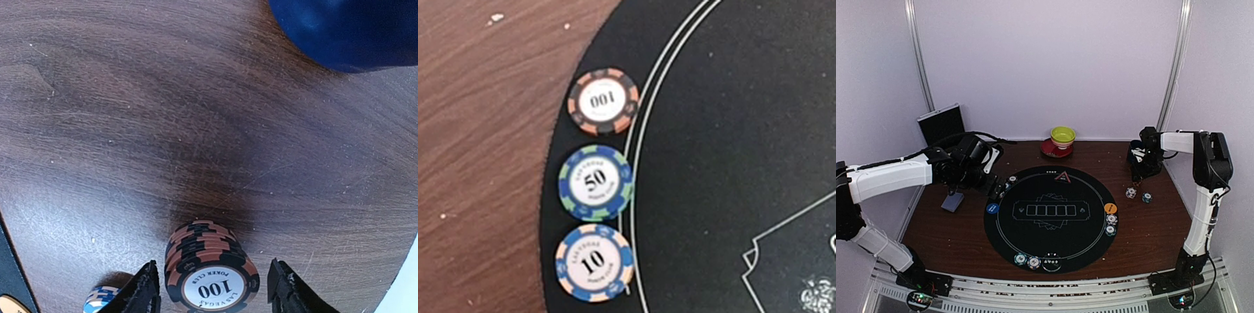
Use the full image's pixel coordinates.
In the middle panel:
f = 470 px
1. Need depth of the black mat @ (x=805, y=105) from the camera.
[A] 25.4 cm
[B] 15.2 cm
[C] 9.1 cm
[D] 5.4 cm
[A]
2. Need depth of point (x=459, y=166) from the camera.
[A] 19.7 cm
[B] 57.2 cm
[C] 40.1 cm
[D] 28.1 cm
[D]
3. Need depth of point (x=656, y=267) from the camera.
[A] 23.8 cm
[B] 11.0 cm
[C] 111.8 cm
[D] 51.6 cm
[A]
